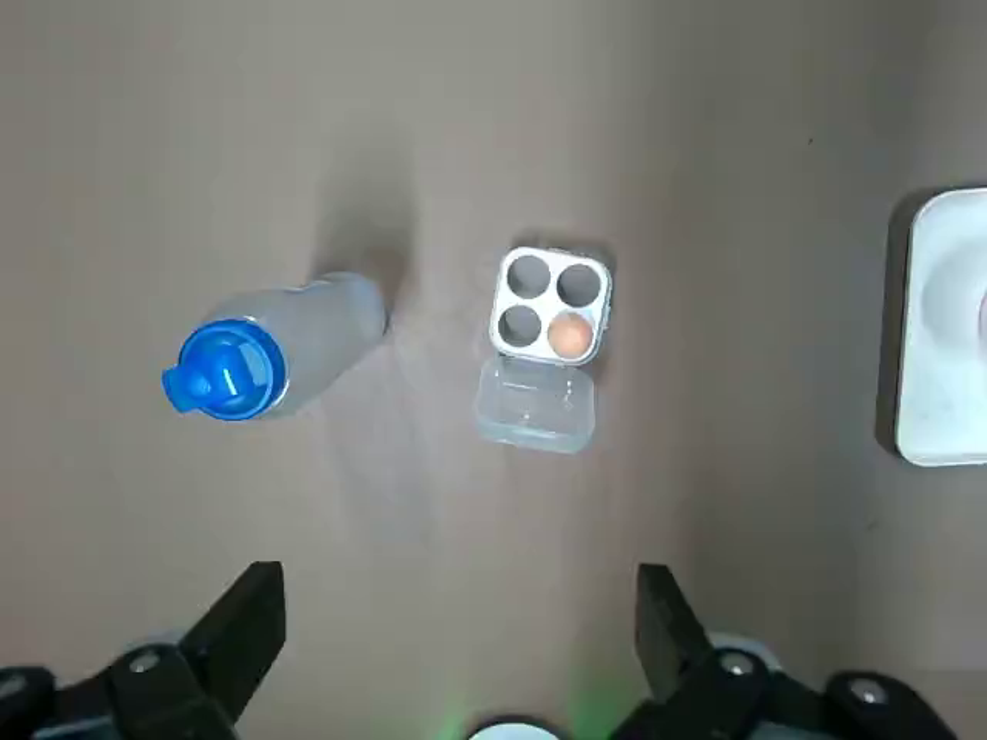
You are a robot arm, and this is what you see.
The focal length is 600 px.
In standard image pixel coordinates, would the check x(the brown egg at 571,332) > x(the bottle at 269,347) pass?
yes
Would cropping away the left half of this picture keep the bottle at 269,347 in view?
no
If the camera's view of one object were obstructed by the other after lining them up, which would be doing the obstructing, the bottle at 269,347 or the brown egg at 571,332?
the bottle
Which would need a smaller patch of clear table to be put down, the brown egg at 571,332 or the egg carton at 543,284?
the brown egg
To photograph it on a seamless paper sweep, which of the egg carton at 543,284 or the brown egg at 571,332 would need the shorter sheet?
the brown egg
